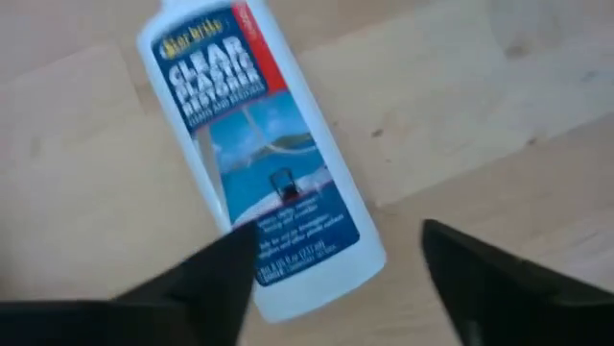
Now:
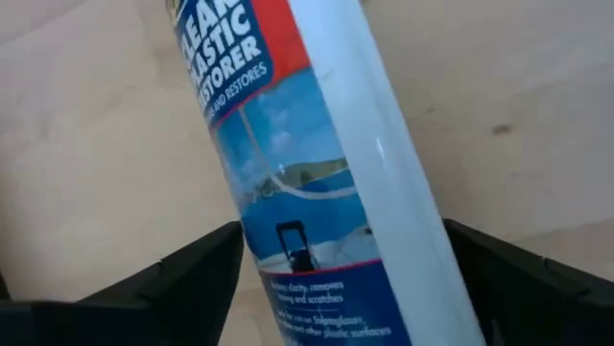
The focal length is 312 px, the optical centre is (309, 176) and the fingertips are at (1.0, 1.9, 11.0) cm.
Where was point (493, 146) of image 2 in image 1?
[374, 144]
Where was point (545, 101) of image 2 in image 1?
[397, 116]
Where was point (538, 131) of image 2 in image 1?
[396, 133]
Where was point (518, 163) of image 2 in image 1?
[388, 154]
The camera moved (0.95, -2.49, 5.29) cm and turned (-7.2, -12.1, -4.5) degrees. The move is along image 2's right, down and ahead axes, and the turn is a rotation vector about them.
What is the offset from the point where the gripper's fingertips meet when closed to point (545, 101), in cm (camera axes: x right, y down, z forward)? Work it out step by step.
Match in image 1: (397, 116)
Lens distortion: small
Without the rotation = (397, 116) rotated by (7.2, 12.1, 4.5) degrees = (485, 77)
Parallax in x = 485 - 545 = -60 px
Pixels from centre = 485 - 309 = 176 px
Depth = (focal length * move right - pixels from centre * move ahead) / parallax = (312 * 0.95 - 176 * 5.29) / (-60) = (296.4 - 931.04) / (-60) = -634.64 / (-60) = 10.6 cm
Right of the camera = (x - centre x) * depth / focal length = (545 - 309) * 10.6 / 312 = 8.0 cm
Down from the camera = (y - centre y) * depth / focal length = (101 - 176) * 10.6 / 312 = -2.5 cm
Offset = (right, down, depth) - fingertips = (8.0, -2.5, 10.6) - (1.0, 1.9, 11.0) = (7.0, -4.4, -0.4) cm
Between the fingers? no
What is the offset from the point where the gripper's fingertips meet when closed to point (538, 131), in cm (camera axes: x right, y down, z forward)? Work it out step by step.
Match in image 1: (396, 133)
Lens distortion: small
Without the rotation = (396, 133) rotated by (7.2, 12.1, 4.5) degrees = (481, 97)
Parallax in x = 481 - 538 = -57 px
Pixels from centre = 481 - 309 = 172 px
Depth = (focal length * move right - pixels from centre * move ahead) / parallax = (312 * 0.95 - 172 * 5.29) / (-57) = (296.4 - 909.88) / (-57) = -613.48 / (-57) = 10.8 cm
Right of the camera = (x - centre x) * depth / focal length = (538 - 309) * 10.8 / 312 = 7.9 cm
Down from the camera = (y - centre y) * depth / focal length = (131 - 176) * 10.8 / 312 = -1.6 cm
Offset = (right, down, depth) - fingertips = (7.9, -1.6, 10.8) - (1.0, 1.9, 11.0) = (6.9, -3.5, -0.2) cm
Between the fingers? no
